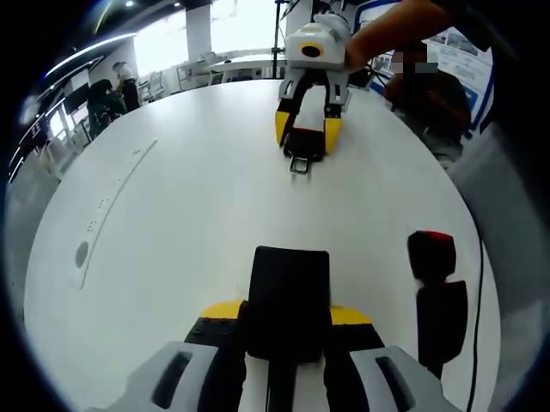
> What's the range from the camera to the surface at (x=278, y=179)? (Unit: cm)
It's 19.9 cm away.
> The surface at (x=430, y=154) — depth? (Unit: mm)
It's roughly 268 mm from the lens.
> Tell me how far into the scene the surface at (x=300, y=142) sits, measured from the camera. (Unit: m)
0.216 m, roughly.
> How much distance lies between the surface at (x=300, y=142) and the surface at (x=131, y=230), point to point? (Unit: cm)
That's roughly 23.5 cm.
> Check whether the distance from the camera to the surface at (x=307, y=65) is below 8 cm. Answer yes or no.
no
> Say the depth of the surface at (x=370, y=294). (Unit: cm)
I'd estimate 12.9 cm.
